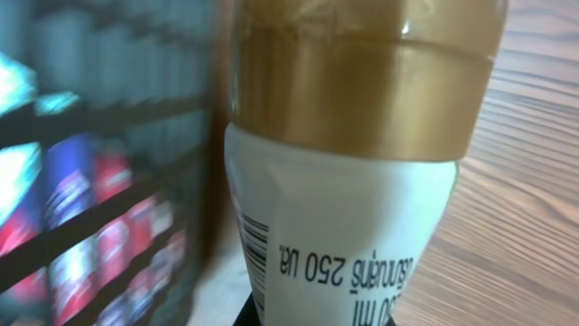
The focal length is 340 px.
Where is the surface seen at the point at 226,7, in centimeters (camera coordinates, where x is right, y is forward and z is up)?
(-5.1, 28.0, 12.6)

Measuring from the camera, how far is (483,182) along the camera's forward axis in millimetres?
275

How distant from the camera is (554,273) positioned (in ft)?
0.920

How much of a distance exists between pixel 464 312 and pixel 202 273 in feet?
0.813

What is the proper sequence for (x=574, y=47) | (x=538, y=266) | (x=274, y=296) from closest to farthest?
(x=274, y=296) → (x=574, y=47) → (x=538, y=266)

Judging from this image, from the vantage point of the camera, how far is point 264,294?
69mm

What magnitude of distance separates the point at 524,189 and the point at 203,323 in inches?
12.71

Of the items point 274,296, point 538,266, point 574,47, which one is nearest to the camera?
point 274,296

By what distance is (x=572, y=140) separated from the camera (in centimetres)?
25.8

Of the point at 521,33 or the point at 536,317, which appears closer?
the point at 521,33

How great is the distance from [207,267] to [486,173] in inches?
10.40

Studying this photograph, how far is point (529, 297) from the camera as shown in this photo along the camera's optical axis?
288 millimetres

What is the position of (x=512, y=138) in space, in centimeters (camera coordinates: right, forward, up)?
(17.9, 26.4, 1.9)

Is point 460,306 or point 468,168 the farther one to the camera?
point 460,306

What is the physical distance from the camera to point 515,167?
268 mm

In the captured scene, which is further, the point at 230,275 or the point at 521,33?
the point at 230,275

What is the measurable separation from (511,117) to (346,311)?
0.874ft

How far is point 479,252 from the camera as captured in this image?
0.940 feet

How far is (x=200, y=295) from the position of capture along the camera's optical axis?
0.337m

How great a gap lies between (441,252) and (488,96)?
136 millimetres

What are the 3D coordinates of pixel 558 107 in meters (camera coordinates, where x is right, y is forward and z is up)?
(0.210, 0.255, 0.043)

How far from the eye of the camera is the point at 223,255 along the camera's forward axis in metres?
0.323

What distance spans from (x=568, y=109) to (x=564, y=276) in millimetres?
144
